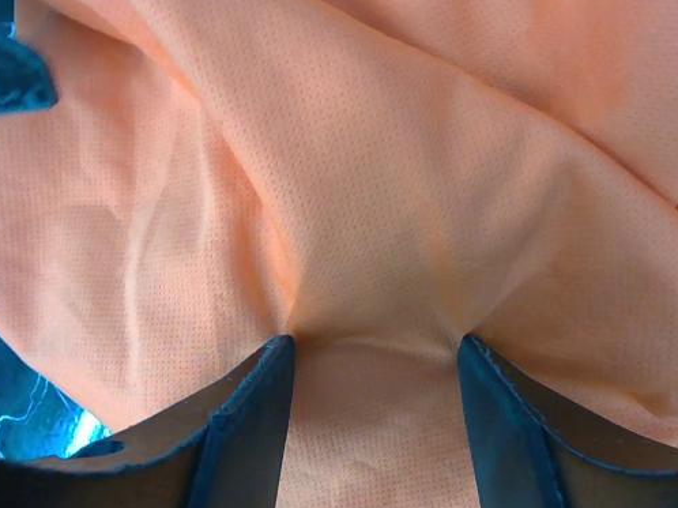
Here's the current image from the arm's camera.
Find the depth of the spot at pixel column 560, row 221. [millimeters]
121 millimeters
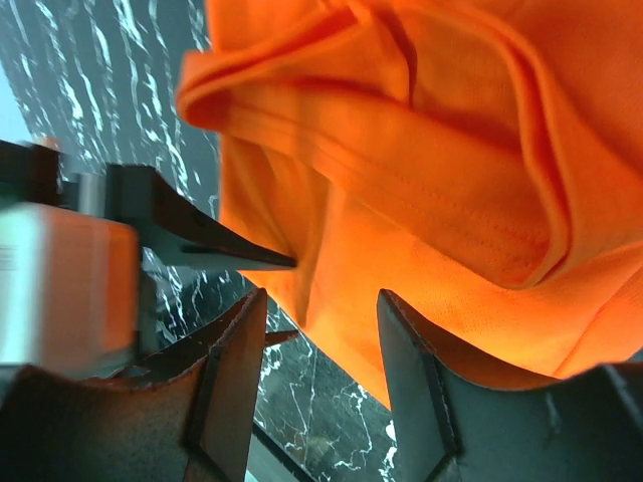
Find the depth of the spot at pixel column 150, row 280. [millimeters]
205 millimeters
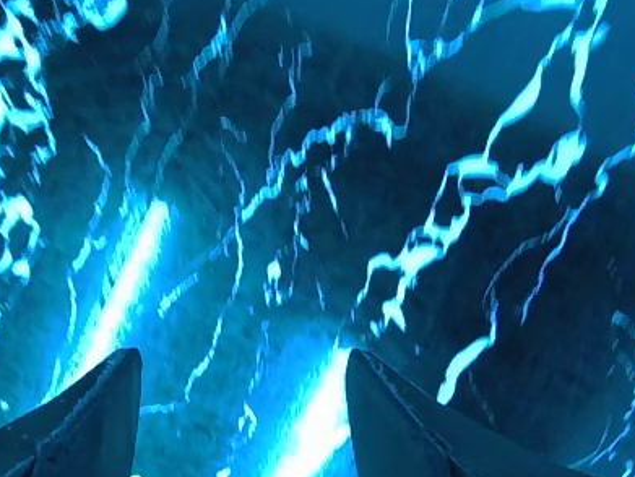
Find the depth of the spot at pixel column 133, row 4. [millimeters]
299 millimeters
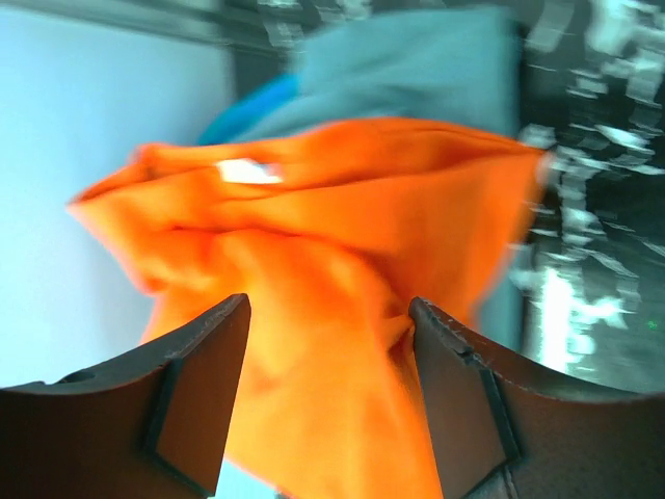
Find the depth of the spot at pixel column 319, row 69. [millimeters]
220 millimeters
